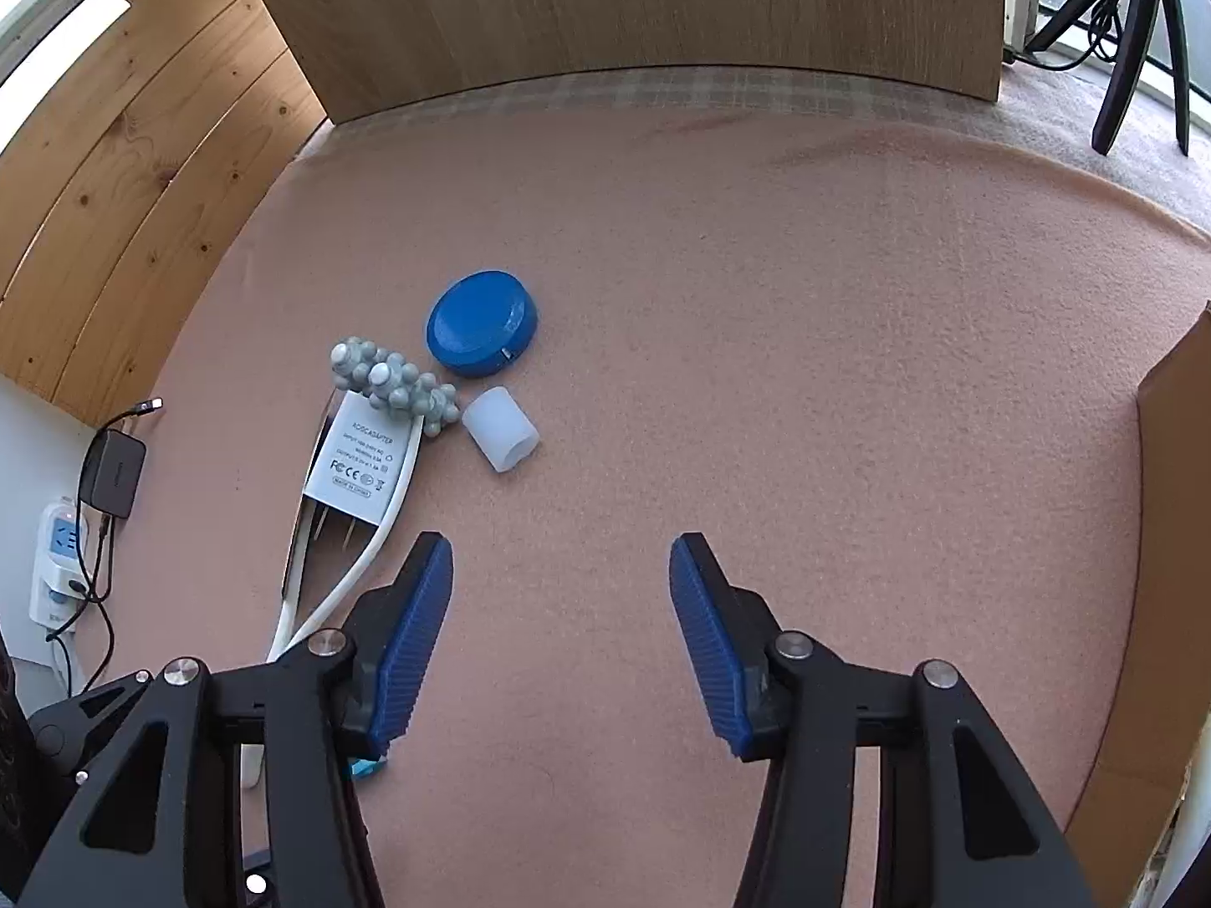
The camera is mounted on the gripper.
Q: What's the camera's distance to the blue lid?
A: 21.8 cm.
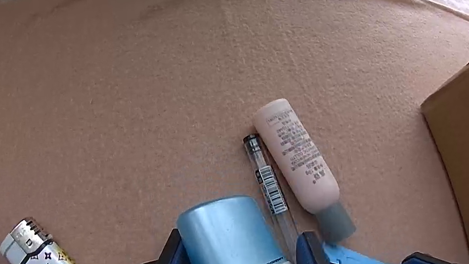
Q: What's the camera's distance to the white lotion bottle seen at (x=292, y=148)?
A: 13.6 cm.
